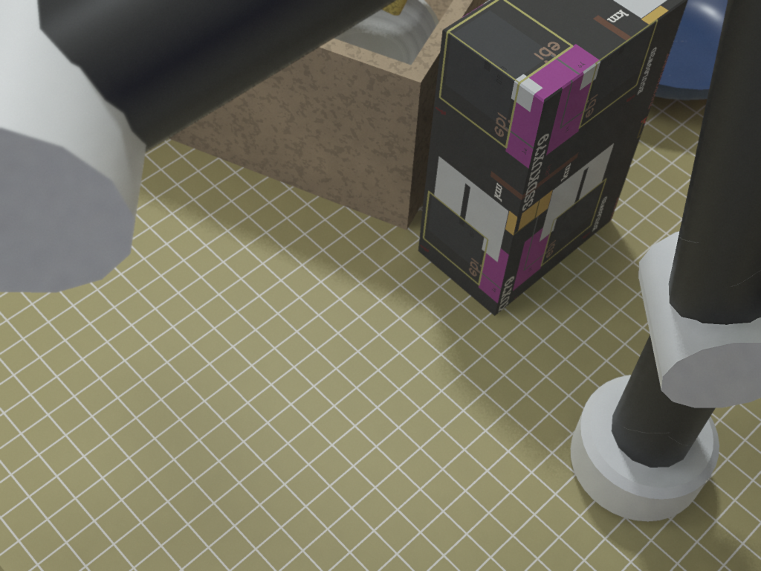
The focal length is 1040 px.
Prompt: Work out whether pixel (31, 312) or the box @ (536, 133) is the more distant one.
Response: Pixel (31, 312).

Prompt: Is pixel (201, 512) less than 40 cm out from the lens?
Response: No.

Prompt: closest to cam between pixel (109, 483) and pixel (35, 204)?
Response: Pixel (35, 204).

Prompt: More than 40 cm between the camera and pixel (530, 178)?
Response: Yes.

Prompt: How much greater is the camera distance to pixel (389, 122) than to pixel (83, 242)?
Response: Approximately 34.8 cm.

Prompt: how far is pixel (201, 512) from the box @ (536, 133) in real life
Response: Approximately 24.5 cm.

